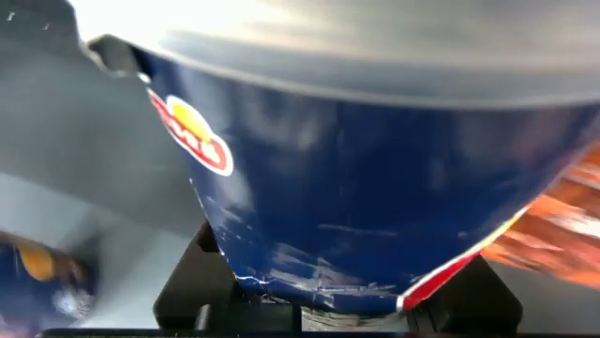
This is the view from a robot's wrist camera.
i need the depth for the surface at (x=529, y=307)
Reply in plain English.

Estimated at 10.9 in.

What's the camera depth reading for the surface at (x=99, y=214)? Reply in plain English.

Maybe 12.2 in.

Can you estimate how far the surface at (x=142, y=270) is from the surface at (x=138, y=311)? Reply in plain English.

About 1.4 in, straight-line.

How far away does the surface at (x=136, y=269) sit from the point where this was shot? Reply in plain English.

Maybe 11.5 in.

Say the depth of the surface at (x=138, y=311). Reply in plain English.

Close to 10.7 in.

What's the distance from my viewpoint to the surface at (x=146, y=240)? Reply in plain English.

Somewhere near 12.1 in.

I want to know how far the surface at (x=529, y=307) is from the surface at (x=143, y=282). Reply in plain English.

Close to 14.1 in.

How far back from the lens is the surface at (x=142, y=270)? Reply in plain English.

Roughly 11.5 in.

